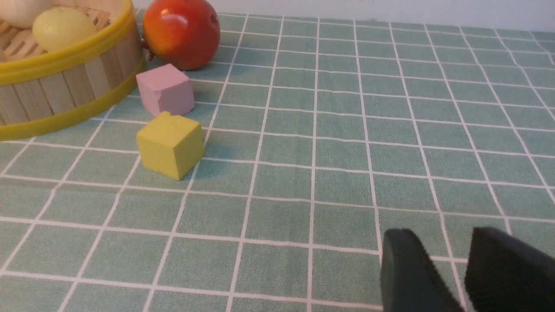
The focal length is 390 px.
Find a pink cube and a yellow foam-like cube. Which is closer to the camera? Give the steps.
Pink cube: pixel (164, 83), depth ~ 34.7 cm
Yellow foam-like cube: pixel (170, 144), depth ~ 28.9 cm
Depths: 28.9 < 34.7
Closer: yellow foam-like cube
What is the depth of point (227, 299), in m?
0.241
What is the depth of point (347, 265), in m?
0.261
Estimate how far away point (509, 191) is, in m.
0.319
